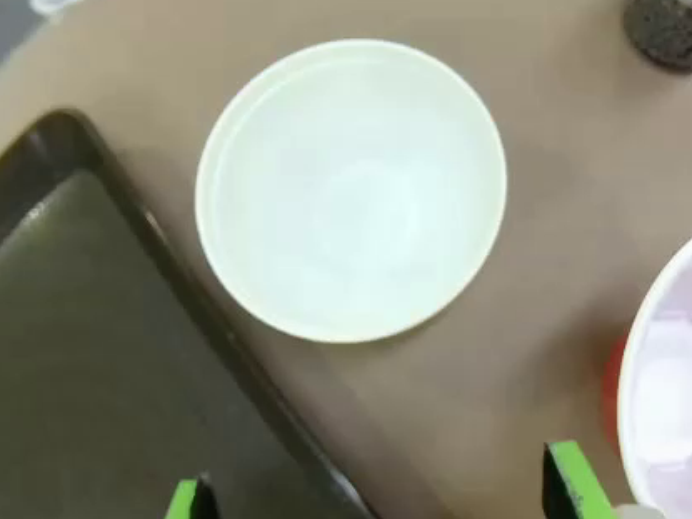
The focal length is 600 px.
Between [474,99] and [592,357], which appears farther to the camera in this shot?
[592,357]

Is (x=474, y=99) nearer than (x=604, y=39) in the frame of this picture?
Yes

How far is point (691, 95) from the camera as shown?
241mm

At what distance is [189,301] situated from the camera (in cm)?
25.9

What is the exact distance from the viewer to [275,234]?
228 mm

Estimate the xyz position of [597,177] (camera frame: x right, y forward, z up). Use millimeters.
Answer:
(108, 242, 34)

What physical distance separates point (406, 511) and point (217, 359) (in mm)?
101

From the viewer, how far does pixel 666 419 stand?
0.22m

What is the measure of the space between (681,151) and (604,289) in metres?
0.07

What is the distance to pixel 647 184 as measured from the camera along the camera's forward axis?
0.780 ft

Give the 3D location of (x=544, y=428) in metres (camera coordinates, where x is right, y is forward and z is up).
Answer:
(0.079, 0.227, -0.068)

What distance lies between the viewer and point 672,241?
231 mm

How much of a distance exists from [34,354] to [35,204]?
0.255ft

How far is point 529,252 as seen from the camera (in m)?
0.24

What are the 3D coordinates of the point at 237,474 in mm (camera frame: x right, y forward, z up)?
(-46, 243, -91)

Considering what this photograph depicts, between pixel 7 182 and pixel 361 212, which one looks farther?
pixel 7 182

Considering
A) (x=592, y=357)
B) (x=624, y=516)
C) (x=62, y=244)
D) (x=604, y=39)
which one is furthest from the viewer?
(x=62, y=244)

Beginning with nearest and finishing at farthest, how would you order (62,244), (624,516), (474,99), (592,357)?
(624,516)
(474,99)
(592,357)
(62,244)

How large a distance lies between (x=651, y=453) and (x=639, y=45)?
0.587 ft

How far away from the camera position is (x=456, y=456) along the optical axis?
0.758 ft

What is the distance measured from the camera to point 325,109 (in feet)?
0.73

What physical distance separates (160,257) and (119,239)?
0.03m

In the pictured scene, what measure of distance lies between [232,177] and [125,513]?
15.9 cm
